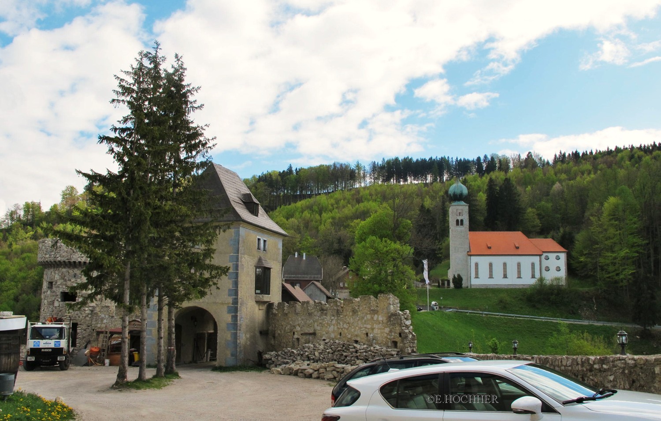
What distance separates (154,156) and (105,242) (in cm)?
353

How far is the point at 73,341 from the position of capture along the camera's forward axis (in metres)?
33.6

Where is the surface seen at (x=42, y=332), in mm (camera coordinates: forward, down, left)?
(25812, 6105, 14478)

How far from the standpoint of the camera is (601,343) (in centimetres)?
2975

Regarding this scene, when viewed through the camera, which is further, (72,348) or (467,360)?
(72,348)

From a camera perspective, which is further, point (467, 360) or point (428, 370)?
point (467, 360)

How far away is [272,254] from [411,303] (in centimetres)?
1633

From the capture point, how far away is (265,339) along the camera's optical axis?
28.0 m

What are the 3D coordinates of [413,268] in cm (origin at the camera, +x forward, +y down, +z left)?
(7062, 793, -1135)

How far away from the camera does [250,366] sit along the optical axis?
25719 mm

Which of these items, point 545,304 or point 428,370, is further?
point 545,304

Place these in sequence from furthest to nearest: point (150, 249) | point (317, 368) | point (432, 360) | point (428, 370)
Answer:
1. point (317, 368)
2. point (150, 249)
3. point (432, 360)
4. point (428, 370)

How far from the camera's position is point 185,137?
68.3 ft

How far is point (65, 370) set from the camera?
25750mm

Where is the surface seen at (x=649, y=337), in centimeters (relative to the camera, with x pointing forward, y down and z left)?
(5206, 1289, -3228)

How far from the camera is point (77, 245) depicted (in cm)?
1742

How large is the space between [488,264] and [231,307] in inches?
2427

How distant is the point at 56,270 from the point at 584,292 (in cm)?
6107

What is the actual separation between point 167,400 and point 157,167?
8330 millimetres

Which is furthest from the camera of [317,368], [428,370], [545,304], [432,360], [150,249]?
[545,304]

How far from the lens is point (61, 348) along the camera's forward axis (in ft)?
84.8

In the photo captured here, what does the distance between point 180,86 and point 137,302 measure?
34.3 feet

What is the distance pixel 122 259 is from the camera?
18.5 metres
